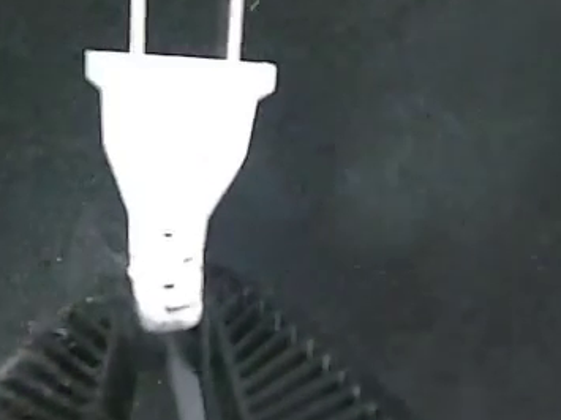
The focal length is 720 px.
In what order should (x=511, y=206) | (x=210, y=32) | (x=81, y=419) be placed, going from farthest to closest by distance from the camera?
1. (x=511, y=206)
2. (x=210, y=32)
3. (x=81, y=419)

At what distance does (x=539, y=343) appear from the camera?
165 mm

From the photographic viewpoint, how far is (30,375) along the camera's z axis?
0.303ft

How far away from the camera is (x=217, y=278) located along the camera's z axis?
11.7 cm

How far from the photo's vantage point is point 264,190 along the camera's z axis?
144 mm

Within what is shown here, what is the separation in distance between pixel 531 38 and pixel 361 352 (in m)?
0.073

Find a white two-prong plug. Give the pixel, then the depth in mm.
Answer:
[179, 131], 96 mm

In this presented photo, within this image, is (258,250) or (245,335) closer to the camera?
(245,335)

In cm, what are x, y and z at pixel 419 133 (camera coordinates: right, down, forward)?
(2.7, -1.5, 14.5)

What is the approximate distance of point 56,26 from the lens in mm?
128

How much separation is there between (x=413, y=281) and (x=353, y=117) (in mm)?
39

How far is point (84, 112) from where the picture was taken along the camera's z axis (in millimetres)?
134

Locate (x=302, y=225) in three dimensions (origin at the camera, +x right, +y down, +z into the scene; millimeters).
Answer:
(4, 3, 147)

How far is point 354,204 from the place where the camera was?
0.148 meters

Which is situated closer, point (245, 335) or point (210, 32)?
point (245, 335)

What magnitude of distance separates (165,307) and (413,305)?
0.226ft

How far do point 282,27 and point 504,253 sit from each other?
6.8 centimetres

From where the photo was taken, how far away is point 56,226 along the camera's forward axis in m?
0.140
